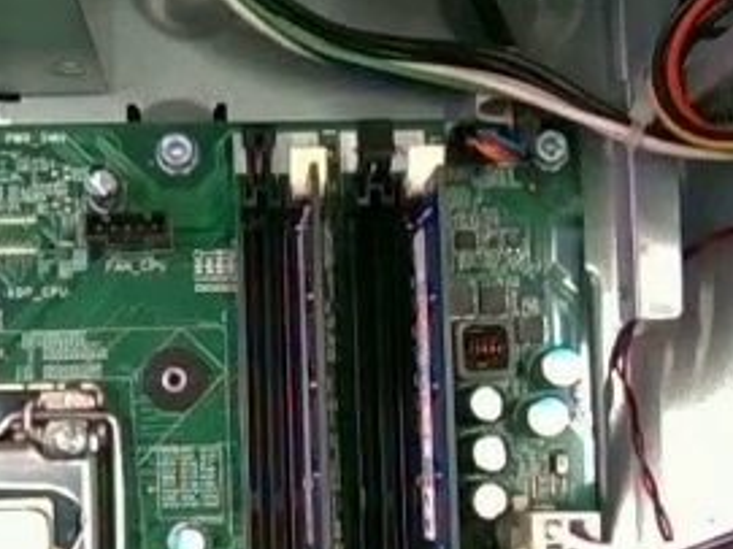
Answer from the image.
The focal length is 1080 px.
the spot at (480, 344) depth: 20 cm.
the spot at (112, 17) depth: 22 cm.
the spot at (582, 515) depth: 18 cm.
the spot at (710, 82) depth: 19 cm.
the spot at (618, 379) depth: 22 cm.
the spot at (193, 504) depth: 20 cm.
